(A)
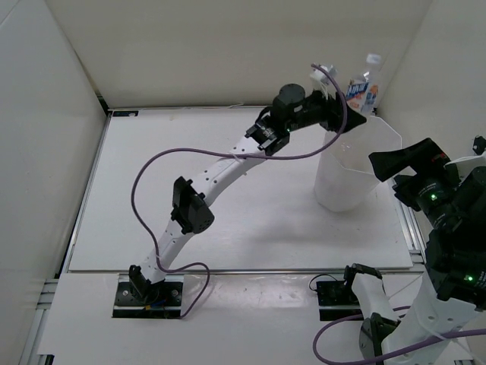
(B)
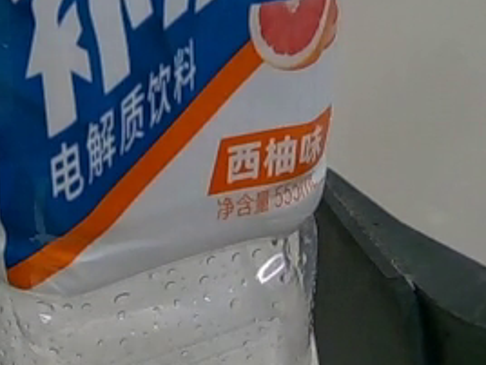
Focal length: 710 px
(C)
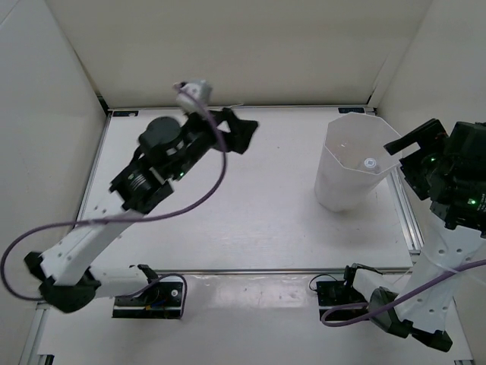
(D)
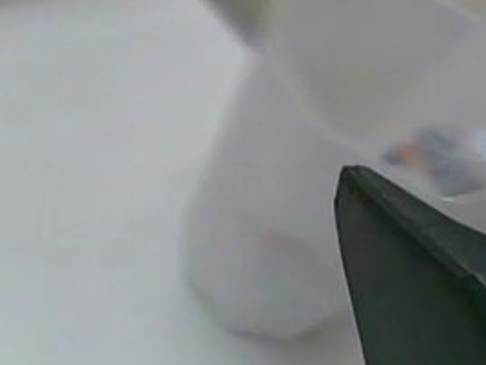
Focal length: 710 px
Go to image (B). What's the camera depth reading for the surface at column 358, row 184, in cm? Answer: Measured from the camera, the surface at column 358, row 184 is 56.6cm away.
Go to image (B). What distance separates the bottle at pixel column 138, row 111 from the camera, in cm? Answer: The distance between the lens and the bottle at pixel column 138, row 111 is 9.1cm.
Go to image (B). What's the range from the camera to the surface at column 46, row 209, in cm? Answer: By my estimate, the surface at column 46, row 209 is 9.4cm from the camera.
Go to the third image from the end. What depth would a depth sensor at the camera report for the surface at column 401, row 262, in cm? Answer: The distance from the camera to the surface at column 401, row 262 is 9.6cm.
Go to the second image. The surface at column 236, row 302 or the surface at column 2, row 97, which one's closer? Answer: Measured from the camera, the closer of the surface at column 2, row 97 and the surface at column 236, row 302 is the surface at column 2, row 97.
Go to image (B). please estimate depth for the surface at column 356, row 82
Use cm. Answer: The surface at column 356, row 82 appears at a camera distance of 50.2cm.
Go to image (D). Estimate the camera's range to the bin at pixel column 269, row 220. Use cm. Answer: The bin at pixel column 269, row 220 appears at a camera distance of 51.6cm.
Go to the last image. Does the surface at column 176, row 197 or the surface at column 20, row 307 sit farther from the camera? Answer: Between the surface at column 20, row 307 and the surface at column 176, row 197, the one that lies farther from the camera is the surface at column 176, row 197.
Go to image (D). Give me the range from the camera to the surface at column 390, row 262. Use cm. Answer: Measured from the camera, the surface at column 390, row 262 is 11.9cm away.
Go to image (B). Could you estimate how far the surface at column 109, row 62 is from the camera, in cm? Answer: The surface at column 109, row 62 appears at a camera distance of 8.5cm.
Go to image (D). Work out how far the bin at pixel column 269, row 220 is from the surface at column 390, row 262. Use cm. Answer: A string stretched from the bin at pixel column 269, row 220 to the surface at column 390, row 262 would measure 39.8cm.
